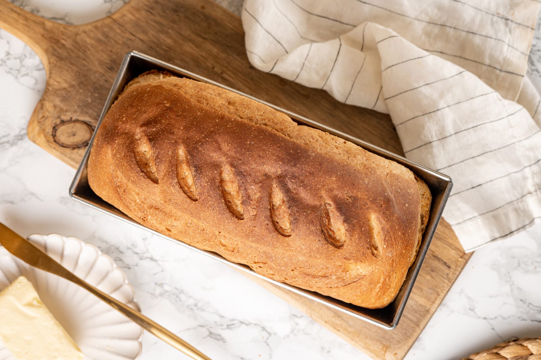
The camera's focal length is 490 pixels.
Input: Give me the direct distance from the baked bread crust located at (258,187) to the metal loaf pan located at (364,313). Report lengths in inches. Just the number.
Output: 5.8
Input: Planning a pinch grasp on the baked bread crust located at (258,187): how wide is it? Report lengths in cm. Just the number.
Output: 12.4
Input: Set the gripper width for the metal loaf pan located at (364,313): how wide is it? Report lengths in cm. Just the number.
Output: 14.1
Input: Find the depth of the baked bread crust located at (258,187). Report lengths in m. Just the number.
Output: 0.391
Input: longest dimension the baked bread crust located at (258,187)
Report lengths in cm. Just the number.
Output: 27.3
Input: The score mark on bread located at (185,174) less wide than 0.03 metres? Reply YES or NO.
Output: YES
